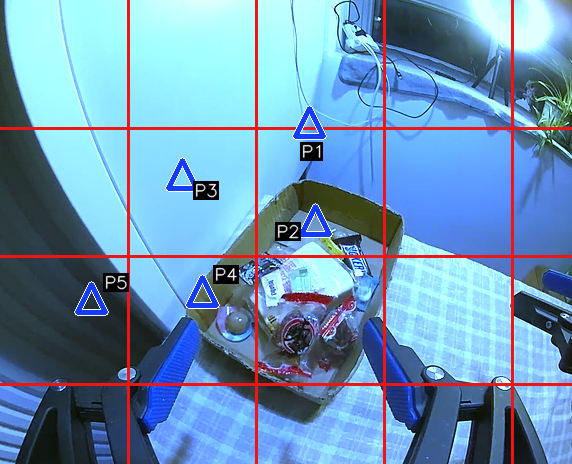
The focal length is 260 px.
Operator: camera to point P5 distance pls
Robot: 10.5 inches
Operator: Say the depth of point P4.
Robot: 10.1 inches
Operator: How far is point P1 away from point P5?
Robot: 23.6 inches
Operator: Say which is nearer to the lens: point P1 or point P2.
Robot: point P2
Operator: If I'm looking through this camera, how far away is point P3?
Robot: 9.8 inches
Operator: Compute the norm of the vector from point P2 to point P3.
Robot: 8.5 inches
